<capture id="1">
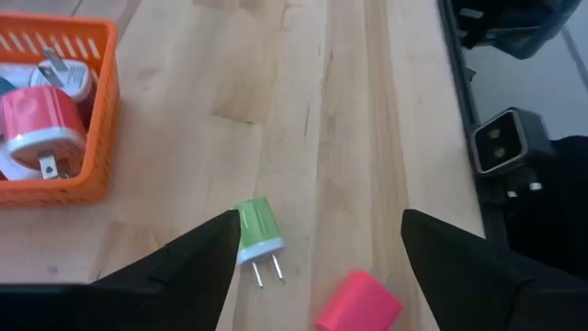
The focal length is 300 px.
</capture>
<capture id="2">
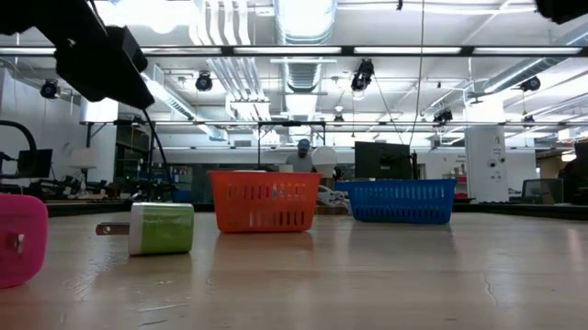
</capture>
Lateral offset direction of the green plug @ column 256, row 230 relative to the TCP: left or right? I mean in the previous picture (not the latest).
left
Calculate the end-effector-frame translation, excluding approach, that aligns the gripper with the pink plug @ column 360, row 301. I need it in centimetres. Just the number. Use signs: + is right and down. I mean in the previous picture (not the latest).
+2.5, +6.9
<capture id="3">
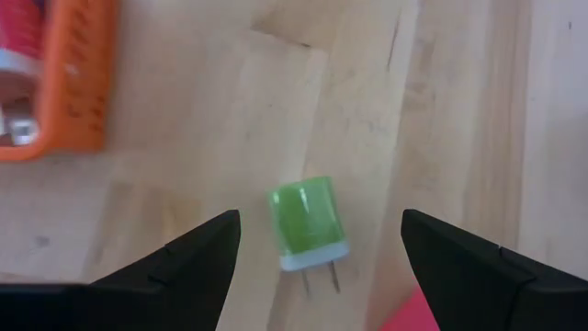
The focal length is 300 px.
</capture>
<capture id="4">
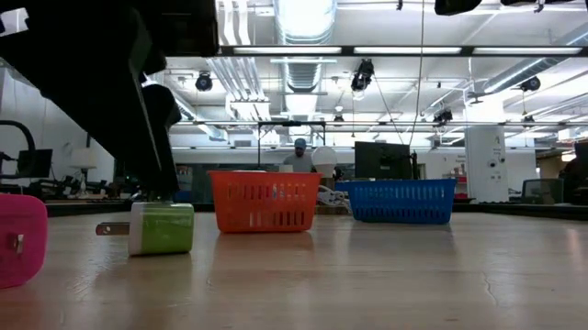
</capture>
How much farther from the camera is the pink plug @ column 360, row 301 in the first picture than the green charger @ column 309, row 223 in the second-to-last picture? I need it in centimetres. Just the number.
4.7
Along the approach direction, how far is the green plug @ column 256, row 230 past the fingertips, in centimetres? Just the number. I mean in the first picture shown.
5.2
